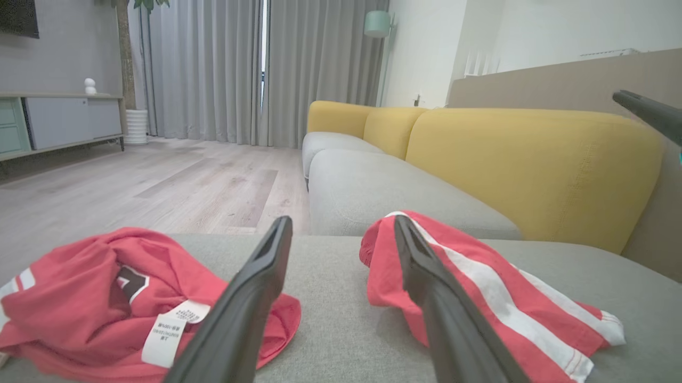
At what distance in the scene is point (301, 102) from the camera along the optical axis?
343.0 centimetres

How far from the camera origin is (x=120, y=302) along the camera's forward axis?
200 millimetres

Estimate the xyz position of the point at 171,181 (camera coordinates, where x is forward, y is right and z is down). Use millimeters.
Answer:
(1739, -1145, -154)

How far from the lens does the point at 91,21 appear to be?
2.167 m

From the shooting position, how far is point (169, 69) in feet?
10.003

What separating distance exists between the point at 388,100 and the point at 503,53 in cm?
149.3

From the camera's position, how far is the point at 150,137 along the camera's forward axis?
3.150m

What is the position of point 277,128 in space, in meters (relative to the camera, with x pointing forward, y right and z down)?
(3.486, -0.849, -1.012)

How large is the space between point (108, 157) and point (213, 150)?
0.928 meters

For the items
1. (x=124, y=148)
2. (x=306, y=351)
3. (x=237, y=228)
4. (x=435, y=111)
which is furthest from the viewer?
(x=124, y=148)

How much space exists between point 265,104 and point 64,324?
3.569 meters

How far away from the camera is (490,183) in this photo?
3.066ft

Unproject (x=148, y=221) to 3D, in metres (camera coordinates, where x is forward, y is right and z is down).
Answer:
(1.185, -0.892, 0.082)

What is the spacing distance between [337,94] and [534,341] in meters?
3.602

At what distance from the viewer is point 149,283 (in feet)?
0.706

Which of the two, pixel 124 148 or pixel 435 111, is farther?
pixel 124 148

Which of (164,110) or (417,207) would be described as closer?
(417,207)

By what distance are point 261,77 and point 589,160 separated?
3.441 m

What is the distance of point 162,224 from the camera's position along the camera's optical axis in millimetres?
1182

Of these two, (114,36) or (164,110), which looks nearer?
(114,36)

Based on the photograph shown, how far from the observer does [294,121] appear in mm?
3494

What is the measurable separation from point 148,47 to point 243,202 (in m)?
2.841

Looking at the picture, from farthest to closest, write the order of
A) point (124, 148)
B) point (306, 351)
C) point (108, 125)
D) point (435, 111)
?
point (124, 148)
point (108, 125)
point (435, 111)
point (306, 351)
